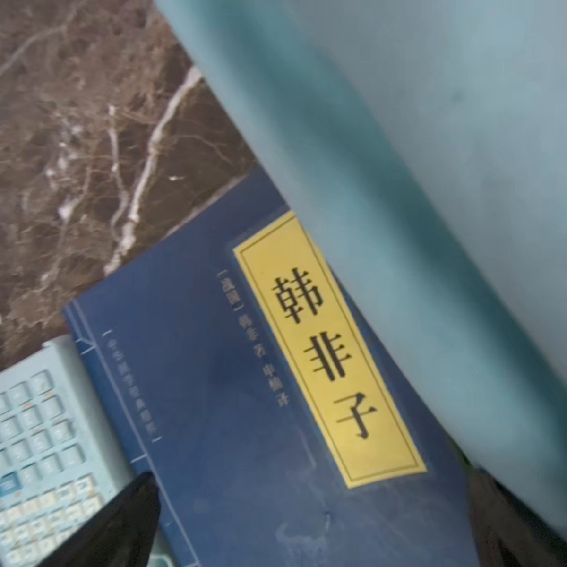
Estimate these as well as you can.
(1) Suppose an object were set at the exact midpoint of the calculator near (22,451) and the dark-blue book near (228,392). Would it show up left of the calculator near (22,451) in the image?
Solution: no
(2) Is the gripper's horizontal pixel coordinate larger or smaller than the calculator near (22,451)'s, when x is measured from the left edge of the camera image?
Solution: larger
